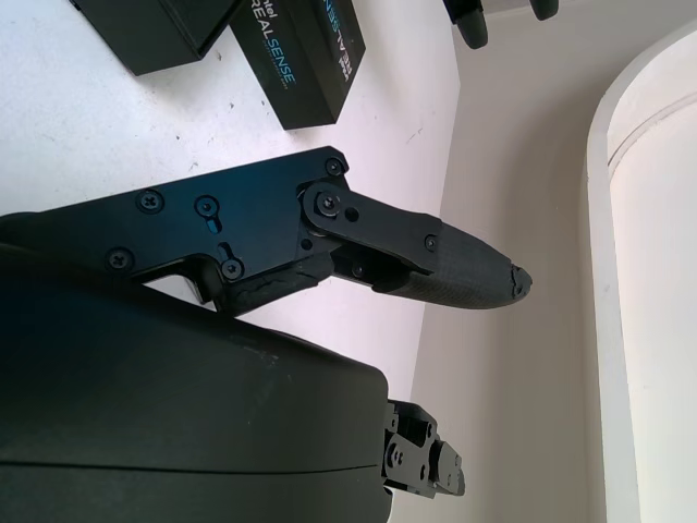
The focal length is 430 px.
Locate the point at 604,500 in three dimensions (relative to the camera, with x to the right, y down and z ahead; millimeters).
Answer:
(329, 317, 564)

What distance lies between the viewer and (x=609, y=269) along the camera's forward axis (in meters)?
0.669

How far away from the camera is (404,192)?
549mm

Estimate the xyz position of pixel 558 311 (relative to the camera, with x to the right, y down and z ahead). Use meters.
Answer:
(0.371, 0.090, 0.790)

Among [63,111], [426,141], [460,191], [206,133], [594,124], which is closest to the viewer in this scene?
[63,111]

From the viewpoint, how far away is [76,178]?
160 mm

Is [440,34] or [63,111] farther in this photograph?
[440,34]

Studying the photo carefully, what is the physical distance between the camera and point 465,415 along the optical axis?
75.9 cm

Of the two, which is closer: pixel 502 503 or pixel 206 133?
pixel 206 133

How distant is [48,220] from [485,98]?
1.118 meters

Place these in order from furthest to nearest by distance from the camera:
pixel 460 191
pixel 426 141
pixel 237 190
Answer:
pixel 460 191 > pixel 426 141 > pixel 237 190

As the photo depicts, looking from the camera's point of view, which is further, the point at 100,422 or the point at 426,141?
the point at 426,141

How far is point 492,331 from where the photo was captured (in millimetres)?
807

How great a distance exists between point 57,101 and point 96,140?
1.8 cm

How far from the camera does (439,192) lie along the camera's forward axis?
0.732m

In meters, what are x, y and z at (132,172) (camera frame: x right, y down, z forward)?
(-0.097, -0.038, 0.182)

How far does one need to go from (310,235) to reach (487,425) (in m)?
0.749

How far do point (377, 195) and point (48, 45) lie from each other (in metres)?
0.334

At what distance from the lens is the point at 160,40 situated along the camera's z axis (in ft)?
0.523

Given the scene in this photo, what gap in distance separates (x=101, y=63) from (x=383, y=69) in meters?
0.348

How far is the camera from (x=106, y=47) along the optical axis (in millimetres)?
168

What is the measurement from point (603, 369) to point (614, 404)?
0.048 meters

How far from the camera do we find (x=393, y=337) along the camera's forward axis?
52.3 centimetres
